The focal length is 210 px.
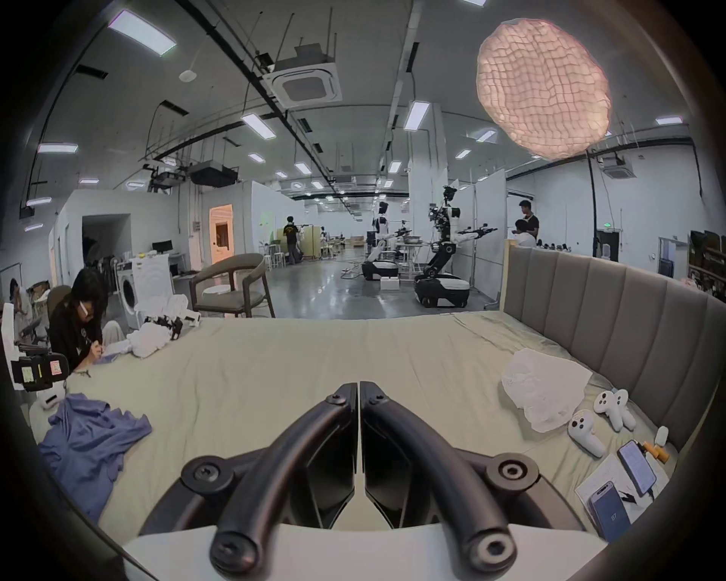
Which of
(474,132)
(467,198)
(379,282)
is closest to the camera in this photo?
(467,198)

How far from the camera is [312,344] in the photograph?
74.9 cm

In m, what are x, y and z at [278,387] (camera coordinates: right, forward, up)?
(-0.224, 0.501, -0.255)

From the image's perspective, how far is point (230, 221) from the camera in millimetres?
6260

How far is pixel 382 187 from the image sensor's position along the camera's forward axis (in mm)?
7295

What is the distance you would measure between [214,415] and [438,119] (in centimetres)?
727.6

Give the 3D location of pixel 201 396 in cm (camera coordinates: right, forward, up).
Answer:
(-42.7, 41.6, -27.7)

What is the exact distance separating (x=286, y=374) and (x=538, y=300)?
993 mm

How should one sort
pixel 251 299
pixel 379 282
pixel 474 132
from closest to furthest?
pixel 251 299 < pixel 379 282 < pixel 474 132

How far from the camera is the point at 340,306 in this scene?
9.272 ft

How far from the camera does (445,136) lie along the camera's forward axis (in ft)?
17.250

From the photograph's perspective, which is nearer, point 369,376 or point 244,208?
point 369,376

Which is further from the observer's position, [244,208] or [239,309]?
[244,208]

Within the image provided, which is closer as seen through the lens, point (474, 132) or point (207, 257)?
point (474, 132)

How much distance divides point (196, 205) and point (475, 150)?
983.4 cm

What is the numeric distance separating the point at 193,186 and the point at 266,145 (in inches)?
114.76

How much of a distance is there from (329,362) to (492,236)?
2.806 metres

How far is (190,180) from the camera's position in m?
5.072

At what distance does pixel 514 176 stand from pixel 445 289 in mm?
7331

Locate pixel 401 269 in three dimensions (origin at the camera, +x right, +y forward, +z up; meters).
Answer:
(0.822, 4.537, 0.468)

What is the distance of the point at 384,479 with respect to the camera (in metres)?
0.069

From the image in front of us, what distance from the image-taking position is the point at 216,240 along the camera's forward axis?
249.58 inches

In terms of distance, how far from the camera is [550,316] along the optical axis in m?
0.637
